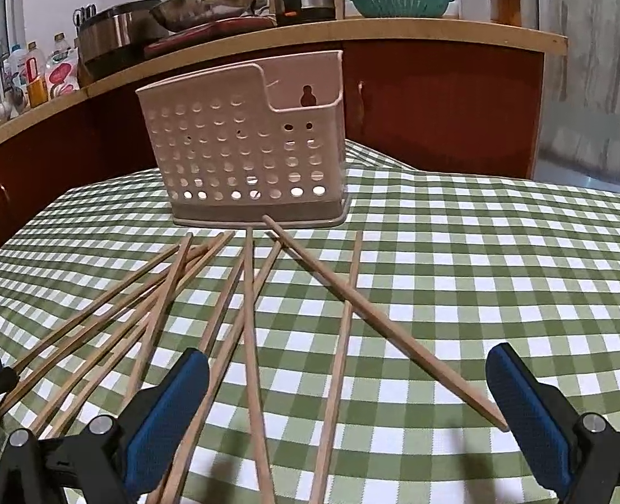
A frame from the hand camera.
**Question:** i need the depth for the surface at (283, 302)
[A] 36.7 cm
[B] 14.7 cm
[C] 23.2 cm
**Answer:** [C]

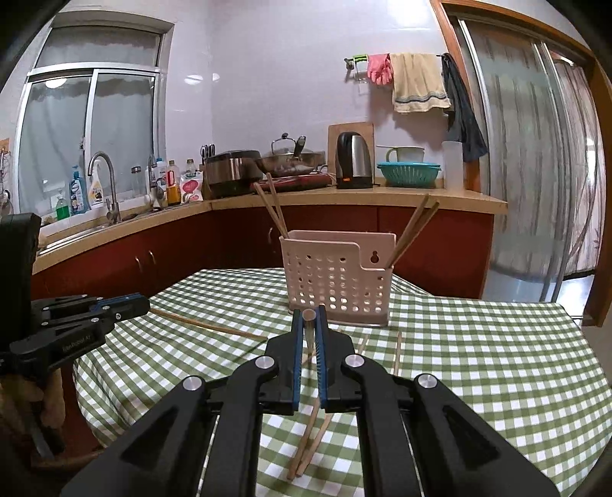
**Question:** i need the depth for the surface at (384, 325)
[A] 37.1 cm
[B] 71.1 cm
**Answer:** [A]

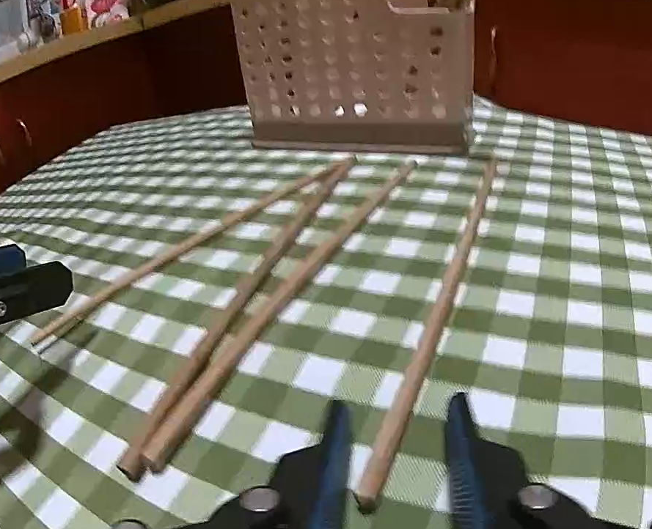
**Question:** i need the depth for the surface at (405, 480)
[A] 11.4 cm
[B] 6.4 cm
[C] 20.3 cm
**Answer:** [A]

